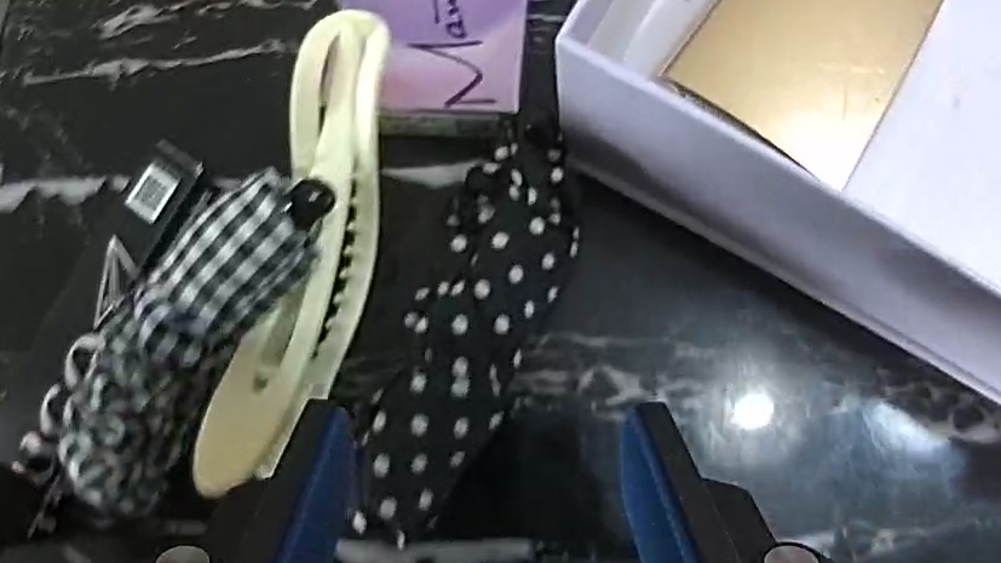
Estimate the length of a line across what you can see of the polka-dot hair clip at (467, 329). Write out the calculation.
Actual span ≈ 2.7 cm
Opposite edges: (410, 300), (523, 357)
Span in the image = √((523 - 410)² + (357 - 300)²) = 127 px
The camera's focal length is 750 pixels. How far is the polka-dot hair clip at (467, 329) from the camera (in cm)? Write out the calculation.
Depth = focal length · actual span / span in the image = 750 · 2.7 / 127 = 15.9 cm
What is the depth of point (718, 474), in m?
0.162
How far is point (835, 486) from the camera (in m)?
0.157
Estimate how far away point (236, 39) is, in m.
0.209
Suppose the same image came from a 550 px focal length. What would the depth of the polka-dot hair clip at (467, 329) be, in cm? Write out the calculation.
Depth = focal length · actual span / span in the image = 550 · 2.7 / 127 = 11.7 cm
